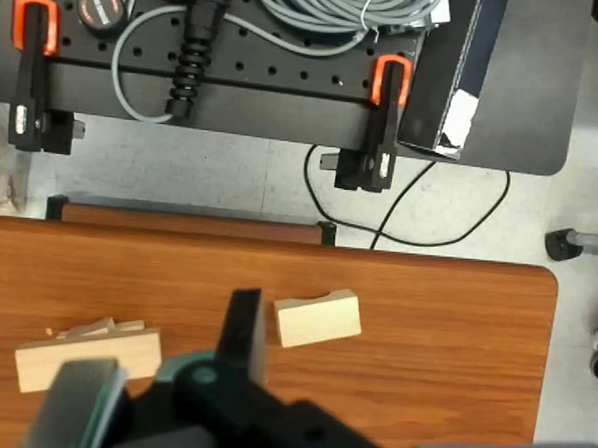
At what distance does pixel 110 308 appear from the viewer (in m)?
0.472

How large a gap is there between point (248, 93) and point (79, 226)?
0.534 feet

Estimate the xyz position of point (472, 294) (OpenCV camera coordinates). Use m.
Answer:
(0.143, 0.058, 0.507)

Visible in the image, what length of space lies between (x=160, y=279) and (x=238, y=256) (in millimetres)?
60

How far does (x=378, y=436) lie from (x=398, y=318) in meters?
0.102

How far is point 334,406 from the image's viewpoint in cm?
50.5

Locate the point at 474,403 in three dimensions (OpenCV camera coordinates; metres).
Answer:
(0.148, 0.152, 0.520)

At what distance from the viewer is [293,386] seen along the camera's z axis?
0.499 metres

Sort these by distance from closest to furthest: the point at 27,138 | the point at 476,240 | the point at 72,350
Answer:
1. the point at 72,350
2. the point at 27,138
3. the point at 476,240

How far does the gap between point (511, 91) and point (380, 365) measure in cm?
25.2

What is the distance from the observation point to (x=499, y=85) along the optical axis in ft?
1.689

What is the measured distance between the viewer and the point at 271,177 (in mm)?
1234

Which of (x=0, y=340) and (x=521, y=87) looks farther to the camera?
(x=521, y=87)

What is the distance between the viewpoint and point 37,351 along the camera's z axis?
1.356 feet

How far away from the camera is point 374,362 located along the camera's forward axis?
505 millimetres

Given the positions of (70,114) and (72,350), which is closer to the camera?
(72,350)

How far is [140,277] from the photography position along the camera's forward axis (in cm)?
47.2

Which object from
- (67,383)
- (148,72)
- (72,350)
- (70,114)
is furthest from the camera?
(70,114)

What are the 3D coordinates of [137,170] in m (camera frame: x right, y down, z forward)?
(-0.306, -0.101, 1.212)

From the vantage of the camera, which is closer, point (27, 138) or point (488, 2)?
point (27, 138)

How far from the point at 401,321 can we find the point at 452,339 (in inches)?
1.87

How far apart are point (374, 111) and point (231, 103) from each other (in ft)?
0.378

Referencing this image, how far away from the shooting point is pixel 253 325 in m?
0.134
